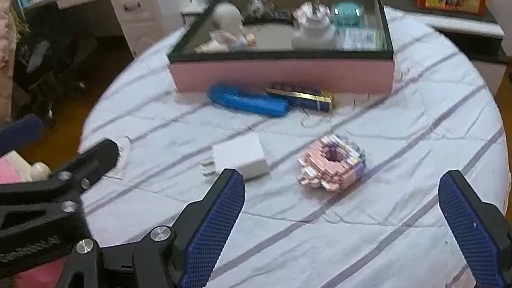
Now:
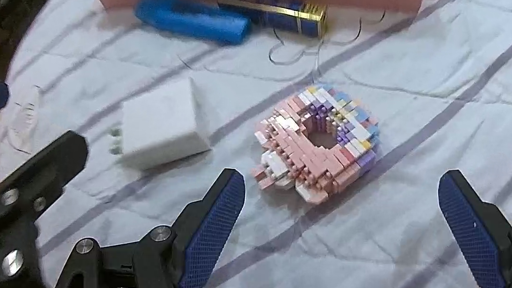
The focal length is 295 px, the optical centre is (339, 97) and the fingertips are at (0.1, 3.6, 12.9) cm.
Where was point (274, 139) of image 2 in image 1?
[309, 159]
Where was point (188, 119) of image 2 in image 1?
[259, 153]
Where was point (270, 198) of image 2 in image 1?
[306, 194]
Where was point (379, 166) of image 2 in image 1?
[367, 175]
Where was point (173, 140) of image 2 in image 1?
[249, 164]
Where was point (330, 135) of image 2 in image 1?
[339, 158]
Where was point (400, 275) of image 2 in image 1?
[383, 231]
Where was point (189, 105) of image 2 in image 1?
[259, 146]
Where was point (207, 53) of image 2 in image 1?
[262, 121]
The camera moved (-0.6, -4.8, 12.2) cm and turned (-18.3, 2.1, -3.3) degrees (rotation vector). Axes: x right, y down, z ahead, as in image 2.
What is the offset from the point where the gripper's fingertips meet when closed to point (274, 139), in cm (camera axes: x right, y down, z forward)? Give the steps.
In image 1: (309, 159)
Lens distortion: small
Without the rotation = (309, 159) rotated by (18.3, -2.1, 3.3) degrees = (298, 62)
Parallax in y = 62 − 139 = -77 px
Pixels from centre = 62 − 97 = -35 px
Depth = (focal length × move down − pixels from centre × move ahead) ÷ parallax = (295 × (-4.8) − (-35) × 12.2) ÷ (-77) = (-1416 − (-427)) ÷ (-77) = -989 ÷ (-77) = 12.8 cm
Right of the camera = (x − centre x) × depth ÷ focal length = (274 − 339) × 12.8 ÷ 295 = -2.8 cm
Down from the camera = (y − centre y) × depth ÷ focal length = (139 − 97) × 12.8 ÷ 295 = 1.8 cm
Offset = (right, down, depth) − fingertips = (-2.8, 1.8, 12.8) − (0.1, 3.6, 12.9) = (-2.9, -1.8, -0.1) cm
If I closed now, would that point be between the fingertips? maybe
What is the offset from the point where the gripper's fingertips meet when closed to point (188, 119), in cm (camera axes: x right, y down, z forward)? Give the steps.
In image 1: (259, 153)
Lens distortion: significant, but it mostly cancels in the depth
Without the rotation = (259, 153) rotated by (18.3, -2.1, 3.3) degrees = (247, 53)
Parallax in y = 53 − 119 = -66 px
Pixels from centre = 53 − 97 = -44 px
Depth = (focal length × move down − pixels from centre × move ahead) ÷ parallax = (295 × (-4.8) − (-44) × 12.2) ÷ (-66) = (-1416 − (-536.8)) ÷ (-66) = -879.2 ÷ (-66) = 13.3 cm
Right of the camera ≈ -7.5 cm
Down from the camera ≈ 1.1 cm
Offset = (right, down, depth) − fingertips = (-7.5, 1.1, 13.3) − (0.1, 3.6, 12.9) = (-7.6, -2.5, 0.4) cm
If I closed now, would that point be between the fingertips? no
